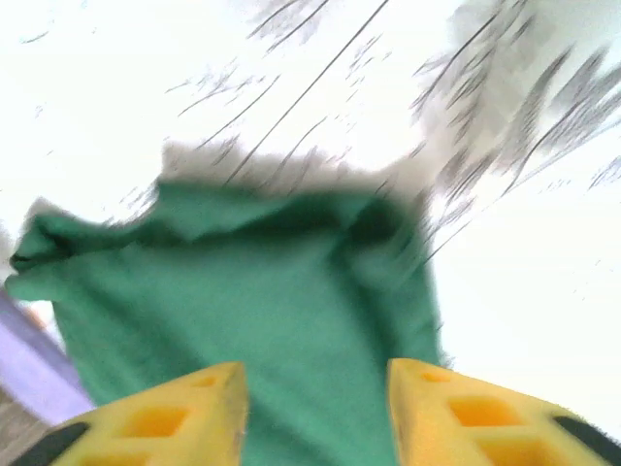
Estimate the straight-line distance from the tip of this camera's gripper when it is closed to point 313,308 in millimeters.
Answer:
42

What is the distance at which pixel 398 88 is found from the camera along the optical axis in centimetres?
9.7

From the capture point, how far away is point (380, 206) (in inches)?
4.61

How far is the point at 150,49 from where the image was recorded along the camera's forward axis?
0.426 feet

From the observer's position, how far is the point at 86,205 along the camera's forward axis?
208mm

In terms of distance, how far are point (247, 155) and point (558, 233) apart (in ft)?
0.319

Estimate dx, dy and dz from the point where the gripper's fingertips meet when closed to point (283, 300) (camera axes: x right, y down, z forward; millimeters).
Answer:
(-12, -11, 44)

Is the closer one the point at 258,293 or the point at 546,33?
the point at 546,33

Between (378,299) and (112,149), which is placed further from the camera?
(112,149)

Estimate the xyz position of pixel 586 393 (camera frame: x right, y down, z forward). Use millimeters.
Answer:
(85, 50, 116)

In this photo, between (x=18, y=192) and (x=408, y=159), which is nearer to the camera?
(x=408, y=159)

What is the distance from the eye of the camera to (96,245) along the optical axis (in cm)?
22.5

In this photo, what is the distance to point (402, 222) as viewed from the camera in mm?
116

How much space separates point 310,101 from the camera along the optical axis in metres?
0.111

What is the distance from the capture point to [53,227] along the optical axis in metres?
0.245

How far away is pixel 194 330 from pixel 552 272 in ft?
0.479

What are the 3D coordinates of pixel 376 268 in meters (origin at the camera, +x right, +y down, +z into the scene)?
(0.021, 0.012, 0.127)

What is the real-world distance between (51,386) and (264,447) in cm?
37.0

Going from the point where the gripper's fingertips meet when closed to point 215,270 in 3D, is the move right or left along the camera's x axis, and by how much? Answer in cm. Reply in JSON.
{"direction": "left", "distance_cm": 4.0}

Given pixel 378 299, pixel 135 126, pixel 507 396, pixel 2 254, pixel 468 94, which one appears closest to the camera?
pixel 507 396

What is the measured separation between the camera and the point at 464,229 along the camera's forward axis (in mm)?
108

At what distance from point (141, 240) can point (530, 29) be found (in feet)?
0.588

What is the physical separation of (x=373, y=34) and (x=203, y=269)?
10.6cm

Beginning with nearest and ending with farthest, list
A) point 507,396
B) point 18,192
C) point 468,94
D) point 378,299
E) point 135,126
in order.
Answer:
point 507,396 → point 468,94 → point 378,299 → point 135,126 → point 18,192

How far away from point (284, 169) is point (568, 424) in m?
0.100

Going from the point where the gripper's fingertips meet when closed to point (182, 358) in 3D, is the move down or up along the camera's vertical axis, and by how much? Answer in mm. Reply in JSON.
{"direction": "down", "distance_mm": 29}

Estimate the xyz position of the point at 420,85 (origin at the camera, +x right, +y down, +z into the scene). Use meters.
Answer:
(0.027, -0.037, 0.094)
